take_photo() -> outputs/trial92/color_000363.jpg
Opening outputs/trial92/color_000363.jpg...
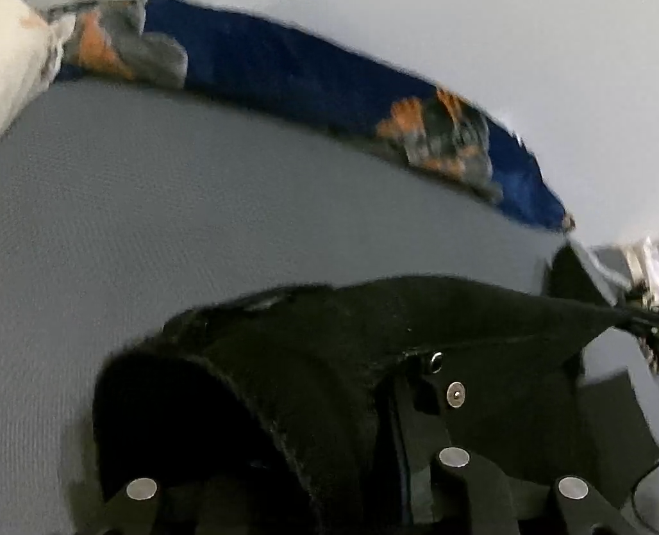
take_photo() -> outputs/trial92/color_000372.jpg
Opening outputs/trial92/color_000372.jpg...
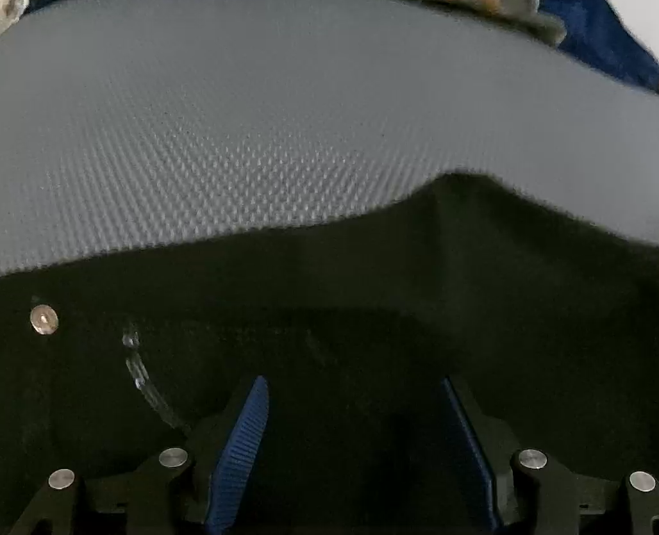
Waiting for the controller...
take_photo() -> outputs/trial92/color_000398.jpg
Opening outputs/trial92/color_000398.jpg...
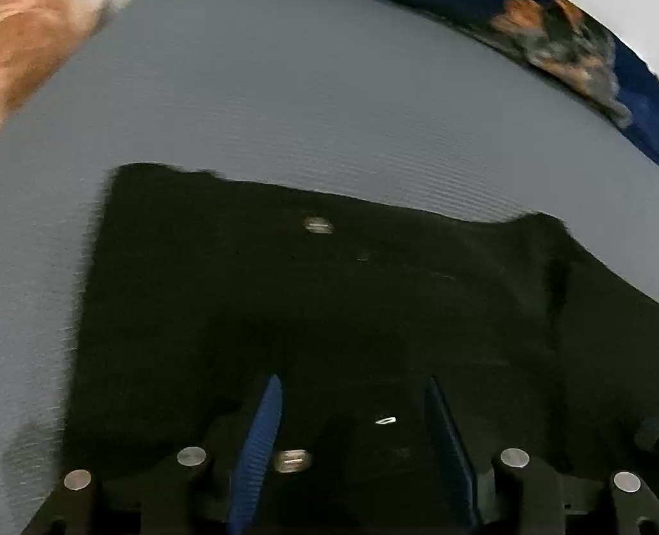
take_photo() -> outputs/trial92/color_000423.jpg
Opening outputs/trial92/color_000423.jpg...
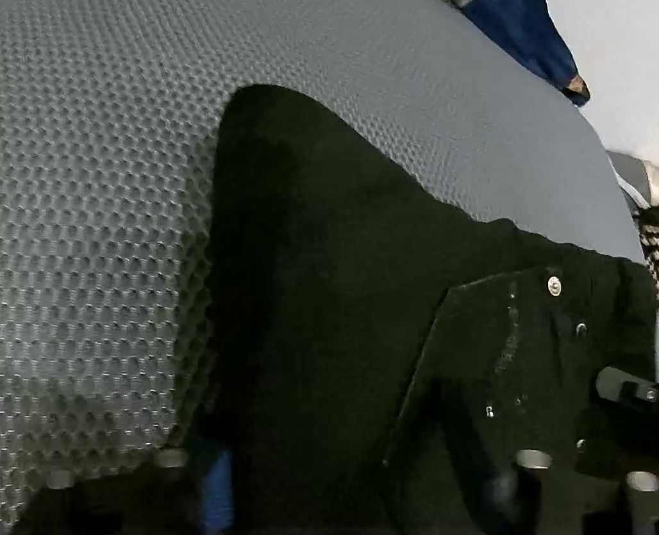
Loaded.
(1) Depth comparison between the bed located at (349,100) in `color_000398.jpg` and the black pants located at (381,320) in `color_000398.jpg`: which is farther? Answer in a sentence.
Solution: Of the bed located at (349,100) in `color_000398.jpg` and the black pants located at (381,320) in `color_000398.jpg`, the one sitting further away is the bed.
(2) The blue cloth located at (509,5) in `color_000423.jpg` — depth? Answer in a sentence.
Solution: Looking through the camera, the blue cloth located at (509,5) in `color_000423.jpg` is about 38.0 cm away.
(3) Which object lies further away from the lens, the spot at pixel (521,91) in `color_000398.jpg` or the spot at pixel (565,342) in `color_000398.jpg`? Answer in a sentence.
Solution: Between the spot at pixel (521,91) in `color_000398.jpg` and the spot at pixel (565,342) in `color_000398.jpg`, the object deeper in the scene is the spot at pixel (521,91) in `color_000398.jpg`.
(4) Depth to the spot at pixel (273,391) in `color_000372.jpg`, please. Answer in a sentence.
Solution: Relative to the camera, the spot at pixel (273,391) in `color_000372.jpg` sits at a depth of 12.9 cm.
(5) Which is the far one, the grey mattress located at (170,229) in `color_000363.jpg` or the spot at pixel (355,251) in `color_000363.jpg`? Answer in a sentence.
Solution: Of the grey mattress located at (170,229) in `color_000363.jpg` and the spot at pixel (355,251) in `color_000363.jpg`, the more remote from the camera is the spot at pixel (355,251) in `color_000363.jpg`.
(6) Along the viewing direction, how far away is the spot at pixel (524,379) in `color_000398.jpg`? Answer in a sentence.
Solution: The camera is separated from the spot at pixel (524,379) in `color_000398.jpg` by 21.8 cm.
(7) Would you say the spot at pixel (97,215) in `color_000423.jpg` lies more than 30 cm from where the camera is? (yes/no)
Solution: no
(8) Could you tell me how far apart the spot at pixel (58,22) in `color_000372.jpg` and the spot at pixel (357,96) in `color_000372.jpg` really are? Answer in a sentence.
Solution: The Euclidean distance from the spot at pixel (58,22) in `color_000372.jpg` to the spot at pixel (357,96) in `color_000372.jpg` measures 32.3 cm.
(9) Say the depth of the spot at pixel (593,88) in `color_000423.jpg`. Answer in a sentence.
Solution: The camera is separated from the spot at pixel (593,88) in `color_000423.jpg` by 62.2 cm.
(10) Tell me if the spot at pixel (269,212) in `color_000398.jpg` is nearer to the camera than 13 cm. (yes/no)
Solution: no
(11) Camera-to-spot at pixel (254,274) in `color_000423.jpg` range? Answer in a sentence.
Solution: The spot at pixel (254,274) in `color_000423.jpg` is at a depth of 11.7 cm.
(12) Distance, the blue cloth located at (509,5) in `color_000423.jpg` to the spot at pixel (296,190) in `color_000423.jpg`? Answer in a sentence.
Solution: The blue cloth located at (509,5) in `color_000423.jpg` and the spot at pixel (296,190) in `color_000423.jpg` sit about 46.6 cm from each other.
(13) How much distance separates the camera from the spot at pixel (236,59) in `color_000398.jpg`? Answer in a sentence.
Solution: The camera sees the spot at pixel (236,59) in `color_000398.jpg` at a depth of 30.1 cm.
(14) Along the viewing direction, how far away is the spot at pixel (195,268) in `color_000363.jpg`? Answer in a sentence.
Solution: The spot at pixel (195,268) in `color_000363.jpg` has a depth from the camera of 27.2 cm.
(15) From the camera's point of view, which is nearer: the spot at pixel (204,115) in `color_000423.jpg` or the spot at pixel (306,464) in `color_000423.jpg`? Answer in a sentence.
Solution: Of the spot at pixel (204,115) in `color_000423.jpg` and the spot at pixel (306,464) in `color_000423.jpg`, nearest the camera position is the spot at pixel (306,464) in `color_000423.jpg`.
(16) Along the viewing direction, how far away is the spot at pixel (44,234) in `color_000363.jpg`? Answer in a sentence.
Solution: As far as I can tell, the spot at pixel (44,234) in `color_000363.jpg` is 21.8 cm from the camera.
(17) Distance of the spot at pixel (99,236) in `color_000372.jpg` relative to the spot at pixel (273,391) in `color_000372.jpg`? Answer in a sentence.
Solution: The straight-line distance between the spot at pixel (273,391) in `color_000372.jpg` and the spot at pixel (99,236) in `color_000372.jpg` is 11.8 cm.
